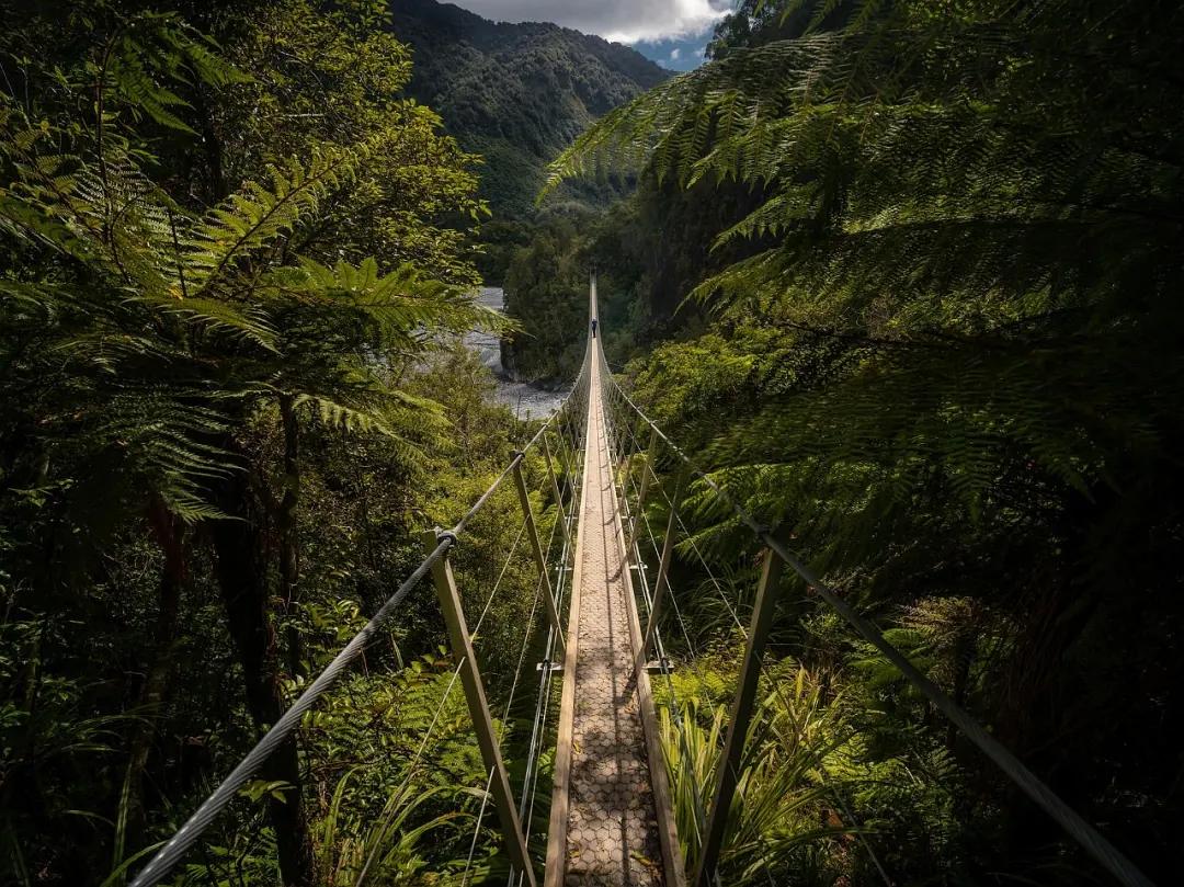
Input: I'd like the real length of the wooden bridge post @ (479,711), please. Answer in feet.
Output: 5.3
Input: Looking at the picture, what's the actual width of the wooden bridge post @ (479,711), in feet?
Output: 0.3
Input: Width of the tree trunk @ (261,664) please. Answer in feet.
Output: 0.6
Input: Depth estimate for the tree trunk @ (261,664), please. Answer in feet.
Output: 10.1
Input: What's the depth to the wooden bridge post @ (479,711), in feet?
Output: 8.8
